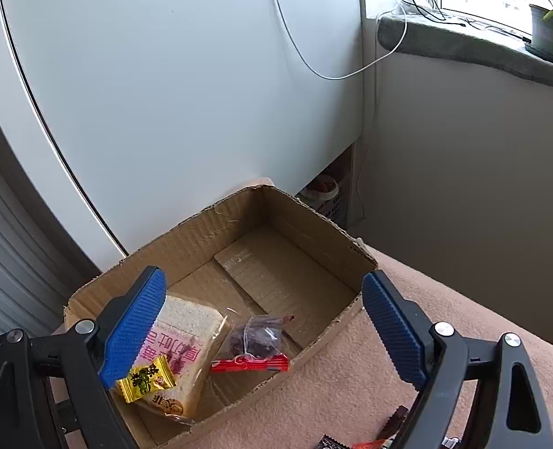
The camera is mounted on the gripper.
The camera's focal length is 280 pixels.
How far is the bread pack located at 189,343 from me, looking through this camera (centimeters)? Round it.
20
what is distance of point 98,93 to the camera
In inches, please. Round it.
8
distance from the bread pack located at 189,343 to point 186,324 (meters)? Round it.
0.02
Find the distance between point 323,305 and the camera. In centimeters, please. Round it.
26
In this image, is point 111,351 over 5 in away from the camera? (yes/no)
No
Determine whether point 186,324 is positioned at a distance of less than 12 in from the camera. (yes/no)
Yes
